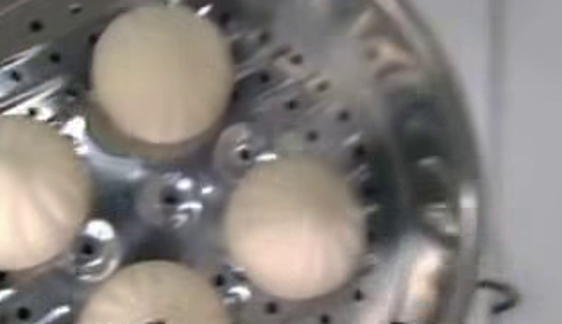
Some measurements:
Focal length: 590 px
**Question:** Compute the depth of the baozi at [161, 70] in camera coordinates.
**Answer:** ~30.0 centimetres

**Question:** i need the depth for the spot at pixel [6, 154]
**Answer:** ~26.3 centimetres

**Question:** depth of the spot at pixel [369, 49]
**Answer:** ~33.8 centimetres

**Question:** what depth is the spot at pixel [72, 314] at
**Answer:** ~29.3 centimetres

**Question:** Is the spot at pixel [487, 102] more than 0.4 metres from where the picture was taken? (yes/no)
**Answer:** yes

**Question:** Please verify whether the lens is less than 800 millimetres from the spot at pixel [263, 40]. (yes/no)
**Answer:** yes

